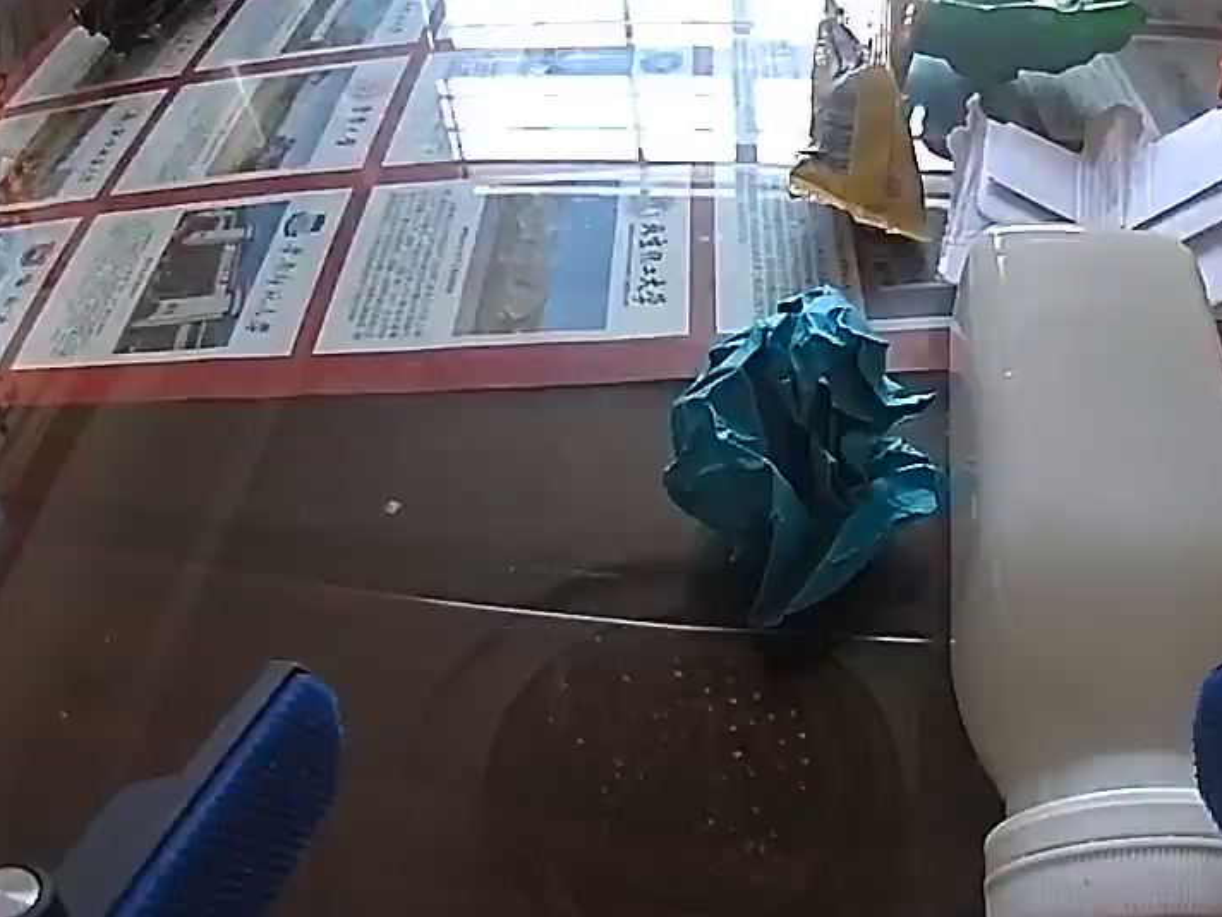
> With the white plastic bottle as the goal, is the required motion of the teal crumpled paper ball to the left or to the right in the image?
Right
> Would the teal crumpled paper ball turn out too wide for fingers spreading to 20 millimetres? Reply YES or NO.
YES
